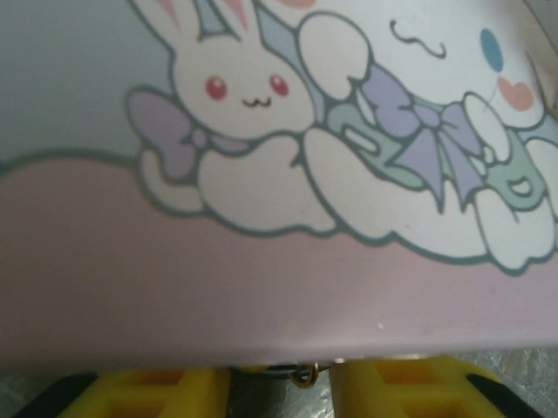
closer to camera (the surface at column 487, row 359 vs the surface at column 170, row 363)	surface at column 170, row 363
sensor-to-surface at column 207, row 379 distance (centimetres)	6.3
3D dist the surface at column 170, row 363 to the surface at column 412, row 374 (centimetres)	5.0
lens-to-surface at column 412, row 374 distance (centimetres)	7.1
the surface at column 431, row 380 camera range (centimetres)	6.5
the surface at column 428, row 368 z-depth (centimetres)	6.7
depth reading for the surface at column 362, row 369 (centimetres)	6.5
